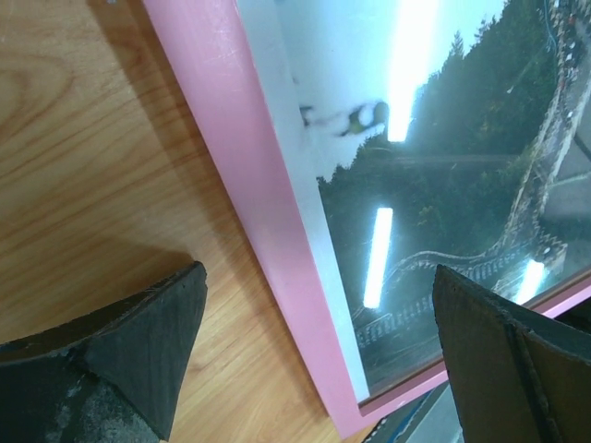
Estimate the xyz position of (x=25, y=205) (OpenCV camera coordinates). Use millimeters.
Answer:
(-69, -4, 105)

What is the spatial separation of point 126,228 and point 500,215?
0.668 feet

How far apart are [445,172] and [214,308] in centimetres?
12.5

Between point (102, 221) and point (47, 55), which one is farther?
point (102, 221)

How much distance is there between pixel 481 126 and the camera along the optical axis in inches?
6.99

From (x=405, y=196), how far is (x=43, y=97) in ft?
0.480

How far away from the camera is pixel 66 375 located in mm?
69

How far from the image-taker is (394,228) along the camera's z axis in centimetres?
19.9

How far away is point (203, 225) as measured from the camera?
148 millimetres

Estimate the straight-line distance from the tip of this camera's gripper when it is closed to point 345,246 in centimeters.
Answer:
4.1

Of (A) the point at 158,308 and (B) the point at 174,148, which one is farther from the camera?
(B) the point at 174,148

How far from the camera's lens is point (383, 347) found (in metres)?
0.247

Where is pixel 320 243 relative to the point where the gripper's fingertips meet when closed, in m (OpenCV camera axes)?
(0.003, -0.009, 0.024)

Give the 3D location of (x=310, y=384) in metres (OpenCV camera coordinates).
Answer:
(0.010, 0.106, 0.258)

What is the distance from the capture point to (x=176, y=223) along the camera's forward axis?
13.9cm

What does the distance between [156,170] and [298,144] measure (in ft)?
0.153

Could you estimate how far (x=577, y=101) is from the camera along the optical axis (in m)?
0.196

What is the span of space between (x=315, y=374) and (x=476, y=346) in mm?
128

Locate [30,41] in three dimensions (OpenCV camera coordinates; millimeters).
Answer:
(-60, -40, 93)

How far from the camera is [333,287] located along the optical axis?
19.3 centimetres

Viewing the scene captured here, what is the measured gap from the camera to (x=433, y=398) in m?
0.515

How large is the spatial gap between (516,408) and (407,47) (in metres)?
0.114

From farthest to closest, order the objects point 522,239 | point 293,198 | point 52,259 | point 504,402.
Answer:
1. point 522,239
2. point 293,198
3. point 52,259
4. point 504,402

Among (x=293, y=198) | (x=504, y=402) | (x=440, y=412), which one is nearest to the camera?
(x=504, y=402)

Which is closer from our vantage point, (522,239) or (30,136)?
(30,136)

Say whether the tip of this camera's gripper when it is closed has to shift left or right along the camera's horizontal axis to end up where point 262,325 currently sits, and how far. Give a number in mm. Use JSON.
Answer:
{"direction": "left", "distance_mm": 24}

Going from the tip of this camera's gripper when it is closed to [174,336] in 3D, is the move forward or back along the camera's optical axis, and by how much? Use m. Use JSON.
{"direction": "back", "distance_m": 0.029}
